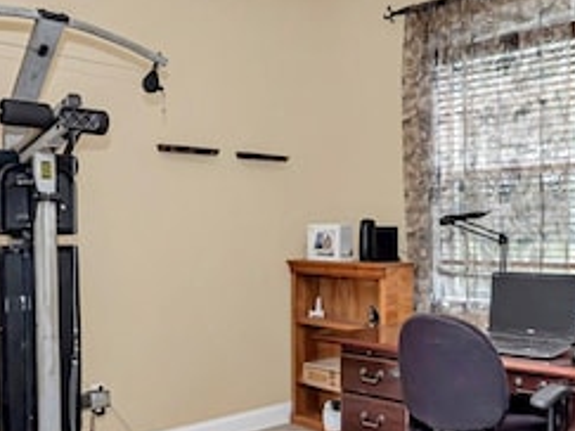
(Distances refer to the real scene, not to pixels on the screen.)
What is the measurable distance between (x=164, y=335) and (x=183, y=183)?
854mm

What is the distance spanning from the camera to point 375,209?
164 inches

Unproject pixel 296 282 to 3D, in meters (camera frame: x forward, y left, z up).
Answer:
(4.34, -0.08, -0.44)

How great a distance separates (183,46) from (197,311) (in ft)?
4.98

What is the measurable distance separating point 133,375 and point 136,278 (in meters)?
0.51

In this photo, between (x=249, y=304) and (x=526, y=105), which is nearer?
(x=526, y=105)

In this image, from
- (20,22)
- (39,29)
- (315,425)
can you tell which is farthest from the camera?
(315,425)

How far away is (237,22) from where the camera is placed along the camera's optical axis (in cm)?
416

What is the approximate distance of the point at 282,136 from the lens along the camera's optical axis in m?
4.38

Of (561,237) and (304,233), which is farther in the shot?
(304,233)

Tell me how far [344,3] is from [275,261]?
177 centimetres

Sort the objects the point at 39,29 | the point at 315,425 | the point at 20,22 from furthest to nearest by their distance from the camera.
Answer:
the point at 315,425 > the point at 20,22 > the point at 39,29

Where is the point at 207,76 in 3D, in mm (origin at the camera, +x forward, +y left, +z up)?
(4012, 451, 814)

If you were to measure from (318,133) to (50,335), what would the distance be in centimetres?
238

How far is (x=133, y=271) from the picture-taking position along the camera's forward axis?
3.67 metres

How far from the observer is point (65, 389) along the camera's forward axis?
279 cm

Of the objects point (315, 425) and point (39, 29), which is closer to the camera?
point (39, 29)

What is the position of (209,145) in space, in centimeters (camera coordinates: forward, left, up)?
(401, 44, 41)

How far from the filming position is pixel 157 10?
3.81 meters

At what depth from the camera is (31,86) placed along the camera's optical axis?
112 inches

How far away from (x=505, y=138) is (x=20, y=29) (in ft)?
8.00

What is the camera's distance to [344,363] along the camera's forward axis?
120 inches

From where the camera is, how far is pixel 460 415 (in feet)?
7.20
